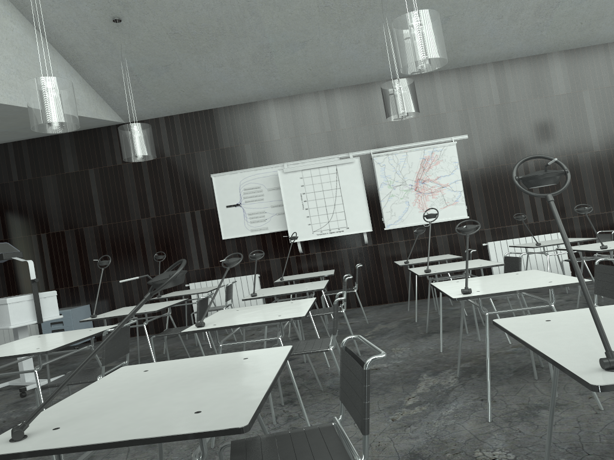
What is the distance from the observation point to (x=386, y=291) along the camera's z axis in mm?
7738

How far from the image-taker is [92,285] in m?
8.13

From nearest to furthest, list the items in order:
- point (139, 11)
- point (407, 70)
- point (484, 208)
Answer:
point (407, 70), point (139, 11), point (484, 208)

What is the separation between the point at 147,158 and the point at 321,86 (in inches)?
116

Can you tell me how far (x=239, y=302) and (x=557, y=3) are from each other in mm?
5817

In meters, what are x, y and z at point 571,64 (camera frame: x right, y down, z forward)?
(3.78, -2.37, 7.62)

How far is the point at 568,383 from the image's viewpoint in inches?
125

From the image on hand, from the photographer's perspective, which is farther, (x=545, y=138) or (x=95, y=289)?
(x=95, y=289)

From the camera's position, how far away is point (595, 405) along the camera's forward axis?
109 inches

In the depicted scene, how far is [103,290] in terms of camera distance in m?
8.11

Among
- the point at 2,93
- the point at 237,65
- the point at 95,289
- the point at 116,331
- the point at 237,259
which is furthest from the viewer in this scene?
the point at 95,289

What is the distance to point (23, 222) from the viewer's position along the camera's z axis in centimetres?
823

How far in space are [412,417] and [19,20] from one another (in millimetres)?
5724

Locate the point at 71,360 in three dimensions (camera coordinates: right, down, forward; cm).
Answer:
(-296, 164, 666)

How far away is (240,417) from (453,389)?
7.94 ft

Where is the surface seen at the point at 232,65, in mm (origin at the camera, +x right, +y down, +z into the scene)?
(-1000, -2205, 7123)

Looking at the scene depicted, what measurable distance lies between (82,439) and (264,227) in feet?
21.7

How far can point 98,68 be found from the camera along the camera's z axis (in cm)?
686

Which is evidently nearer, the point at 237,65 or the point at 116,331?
the point at 116,331

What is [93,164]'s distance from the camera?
321 inches

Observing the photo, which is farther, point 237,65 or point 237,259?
point 237,65

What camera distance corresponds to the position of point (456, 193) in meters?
7.57

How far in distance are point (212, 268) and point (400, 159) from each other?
3.20 m
